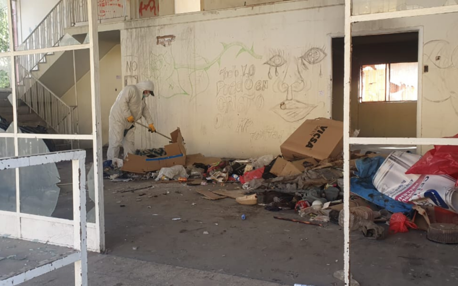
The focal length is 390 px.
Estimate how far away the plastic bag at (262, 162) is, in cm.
659.0
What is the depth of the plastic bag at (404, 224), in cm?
368.9
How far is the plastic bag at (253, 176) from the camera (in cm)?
591.8
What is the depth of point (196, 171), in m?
6.68
